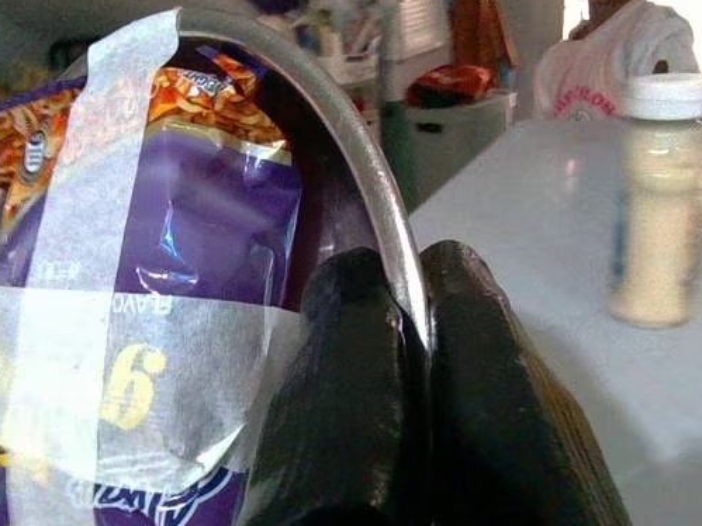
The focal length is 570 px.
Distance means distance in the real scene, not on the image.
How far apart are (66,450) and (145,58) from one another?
0.08 meters

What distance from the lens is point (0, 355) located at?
12.8 cm

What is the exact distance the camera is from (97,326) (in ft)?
0.37

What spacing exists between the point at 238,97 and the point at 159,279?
4.0 centimetres

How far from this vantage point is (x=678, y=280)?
1.031ft

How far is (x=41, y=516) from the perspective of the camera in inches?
4.62

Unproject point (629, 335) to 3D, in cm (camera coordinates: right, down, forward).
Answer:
(15.7, 4.1, 31.9)

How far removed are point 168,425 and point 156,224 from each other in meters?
0.04

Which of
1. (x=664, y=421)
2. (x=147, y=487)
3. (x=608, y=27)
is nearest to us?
(x=147, y=487)

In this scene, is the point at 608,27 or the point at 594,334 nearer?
the point at 594,334

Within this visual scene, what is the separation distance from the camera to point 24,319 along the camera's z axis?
12.3cm

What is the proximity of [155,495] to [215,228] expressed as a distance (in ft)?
0.17

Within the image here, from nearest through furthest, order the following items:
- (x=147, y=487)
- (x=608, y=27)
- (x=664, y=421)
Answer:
(x=147, y=487) → (x=664, y=421) → (x=608, y=27)

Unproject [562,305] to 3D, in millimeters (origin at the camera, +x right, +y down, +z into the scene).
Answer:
(131, 27, 353)

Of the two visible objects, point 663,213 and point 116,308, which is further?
point 663,213

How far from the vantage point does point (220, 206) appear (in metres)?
0.11

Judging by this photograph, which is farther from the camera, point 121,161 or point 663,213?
point 663,213

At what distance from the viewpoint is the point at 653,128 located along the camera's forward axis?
28.0 cm

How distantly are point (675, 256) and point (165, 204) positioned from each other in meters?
0.29

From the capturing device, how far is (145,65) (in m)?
0.12

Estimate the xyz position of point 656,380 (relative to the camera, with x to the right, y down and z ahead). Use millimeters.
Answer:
(153, 59, 285)

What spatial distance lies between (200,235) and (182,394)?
0.098ft

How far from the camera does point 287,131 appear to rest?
121 millimetres
